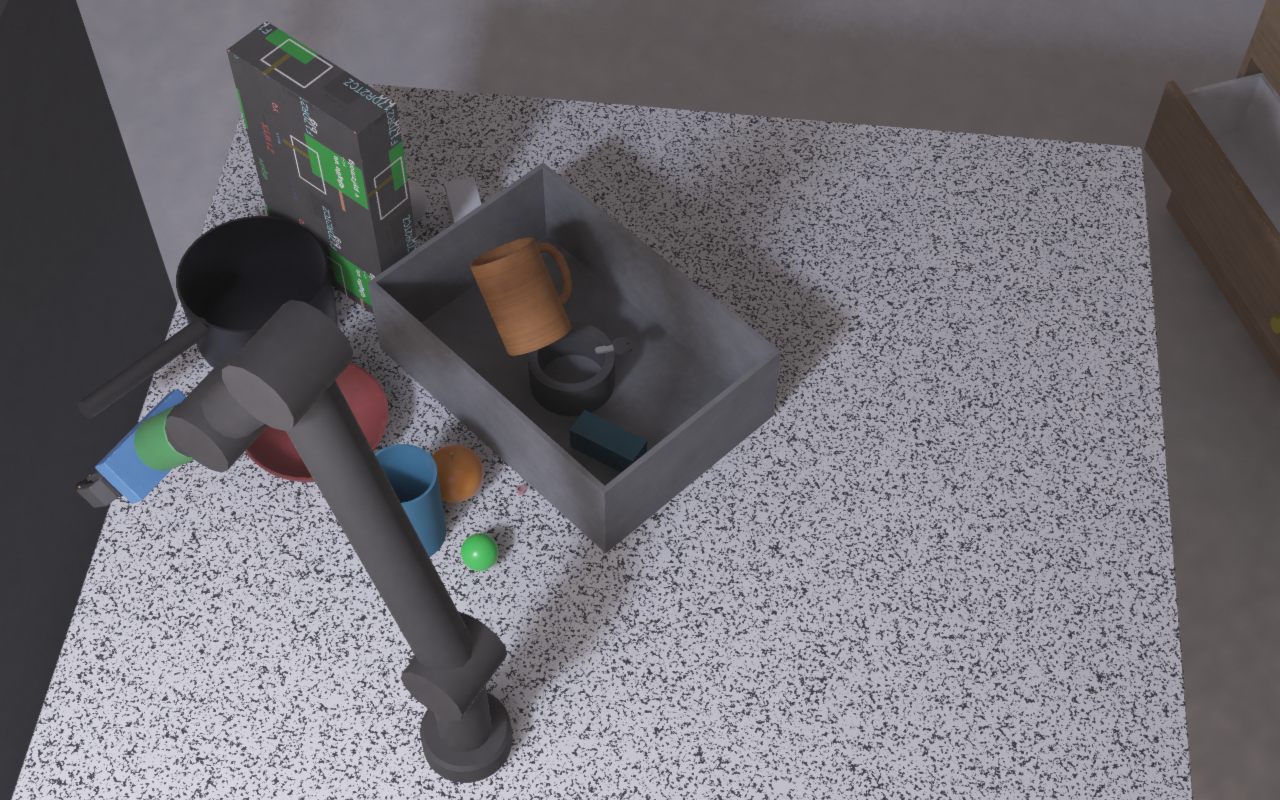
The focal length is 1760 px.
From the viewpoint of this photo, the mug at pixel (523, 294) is 1.89 m away.
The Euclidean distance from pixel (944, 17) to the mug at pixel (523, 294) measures 1.64 m.
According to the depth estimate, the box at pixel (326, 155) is 1.86 m from the camera.
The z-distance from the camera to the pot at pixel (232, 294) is 2.07 m.
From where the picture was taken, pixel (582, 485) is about 1.81 m away.
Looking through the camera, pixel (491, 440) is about 1.93 m away.
